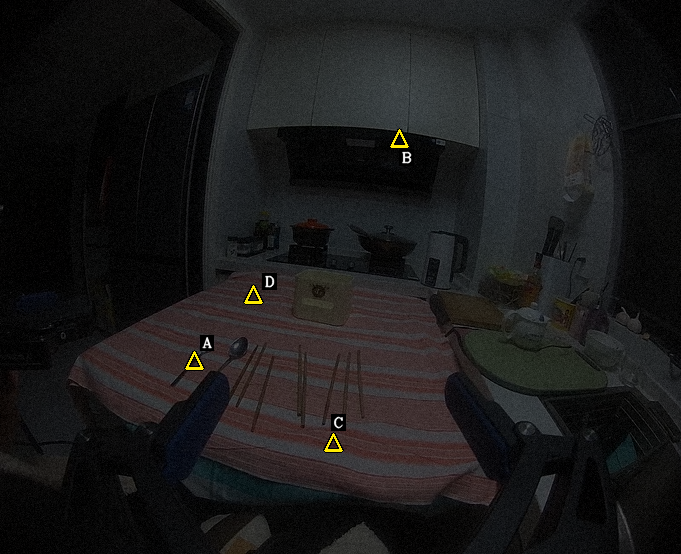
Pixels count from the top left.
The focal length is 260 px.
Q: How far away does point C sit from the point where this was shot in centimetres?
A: 33.0 cm
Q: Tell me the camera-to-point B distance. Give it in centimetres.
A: 112.0 cm
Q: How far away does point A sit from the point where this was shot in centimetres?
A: 48.4 cm
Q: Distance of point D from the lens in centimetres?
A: 94.2 cm
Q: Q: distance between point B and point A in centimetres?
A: 128.1 cm
